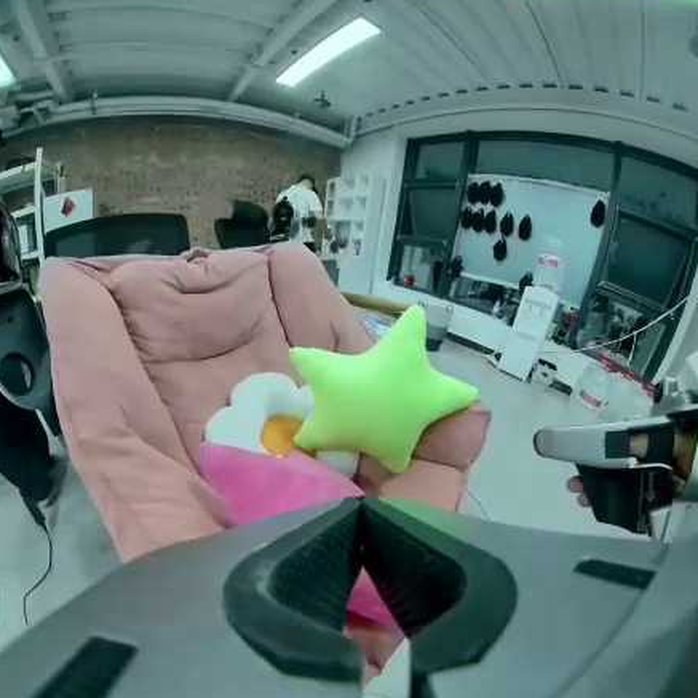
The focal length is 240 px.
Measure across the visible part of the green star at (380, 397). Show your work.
Physical size: about 29.1 cm
Endpoints: (303, 425), (444, 375)
Apparent size = sqrt((444 - 303)^2 + (425 - 375)^2) = 150 px
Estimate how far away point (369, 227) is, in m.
3.059
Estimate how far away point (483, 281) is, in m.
2.692
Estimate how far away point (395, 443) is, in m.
0.446
